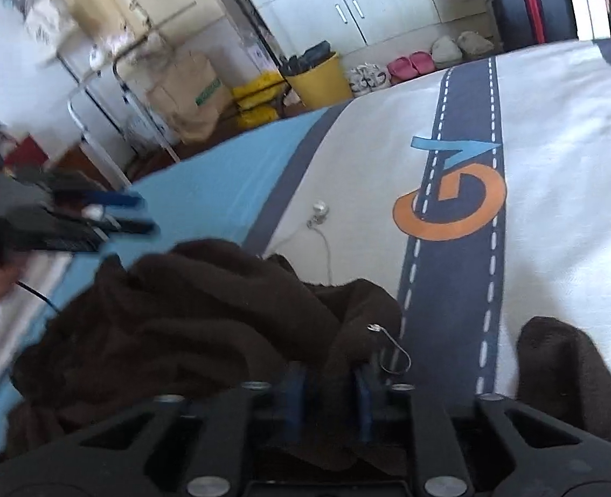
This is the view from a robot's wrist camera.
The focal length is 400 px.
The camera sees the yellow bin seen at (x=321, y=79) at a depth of 144.2 cm.
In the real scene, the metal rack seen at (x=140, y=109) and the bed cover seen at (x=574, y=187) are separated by 185.9 cm, point to point.
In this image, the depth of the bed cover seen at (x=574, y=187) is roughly 21.3 cm.
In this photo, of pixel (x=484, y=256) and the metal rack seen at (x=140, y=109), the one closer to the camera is pixel (x=484, y=256).
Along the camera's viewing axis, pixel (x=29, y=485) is 4.7 cm out.
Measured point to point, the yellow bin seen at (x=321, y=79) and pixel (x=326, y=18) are 40.7 cm apart.
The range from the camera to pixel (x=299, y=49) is 171.0 cm.
